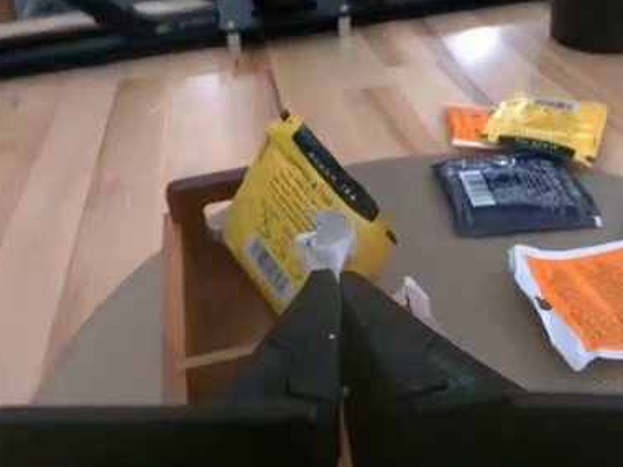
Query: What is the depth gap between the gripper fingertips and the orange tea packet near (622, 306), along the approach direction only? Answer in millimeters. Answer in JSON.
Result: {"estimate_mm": 99}
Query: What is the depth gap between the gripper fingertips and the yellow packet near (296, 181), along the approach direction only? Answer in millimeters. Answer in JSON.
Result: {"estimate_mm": 91}
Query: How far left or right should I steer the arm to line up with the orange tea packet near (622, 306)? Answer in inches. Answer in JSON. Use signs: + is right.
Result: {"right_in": 5}
